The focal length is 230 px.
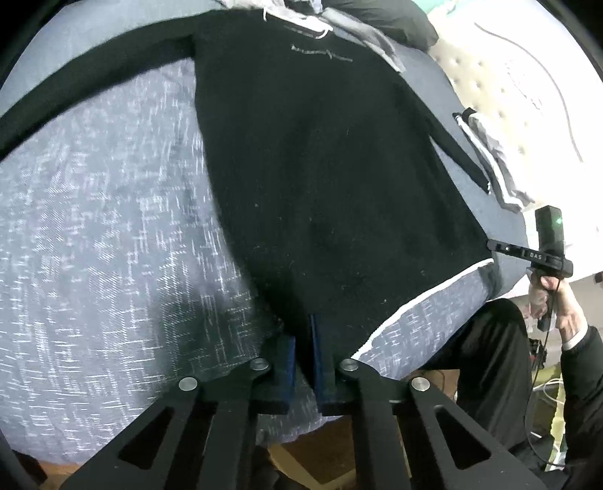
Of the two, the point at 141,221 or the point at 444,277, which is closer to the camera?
the point at 141,221

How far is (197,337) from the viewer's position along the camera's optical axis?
0.446 feet

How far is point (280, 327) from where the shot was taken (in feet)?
0.540

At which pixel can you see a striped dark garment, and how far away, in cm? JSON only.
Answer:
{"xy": [490, 158], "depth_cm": 51.8}

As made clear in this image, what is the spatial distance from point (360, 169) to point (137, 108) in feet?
0.829

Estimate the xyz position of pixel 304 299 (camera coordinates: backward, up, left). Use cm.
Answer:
(-17.0, -3.2, -0.1)

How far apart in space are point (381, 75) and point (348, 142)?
30.2 centimetres

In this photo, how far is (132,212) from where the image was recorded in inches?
5.33

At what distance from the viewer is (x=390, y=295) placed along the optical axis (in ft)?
0.687

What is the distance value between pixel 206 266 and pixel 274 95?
20.7 centimetres

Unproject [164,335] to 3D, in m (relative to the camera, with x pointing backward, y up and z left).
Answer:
(-0.125, -0.051, 0.089)

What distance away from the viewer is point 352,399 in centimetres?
6.4

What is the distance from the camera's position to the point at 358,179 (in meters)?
0.238

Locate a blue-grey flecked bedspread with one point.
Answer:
(98,233)

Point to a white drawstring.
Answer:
(324,32)

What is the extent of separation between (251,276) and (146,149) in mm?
146

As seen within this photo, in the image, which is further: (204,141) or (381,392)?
(204,141)

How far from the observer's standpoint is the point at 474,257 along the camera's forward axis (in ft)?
1.005

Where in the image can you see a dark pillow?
[392, 18]

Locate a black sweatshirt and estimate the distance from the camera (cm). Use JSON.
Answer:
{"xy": [324, 158], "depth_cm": 22.2}

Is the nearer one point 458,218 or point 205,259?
point 205,259

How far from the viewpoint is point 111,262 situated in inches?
4.67
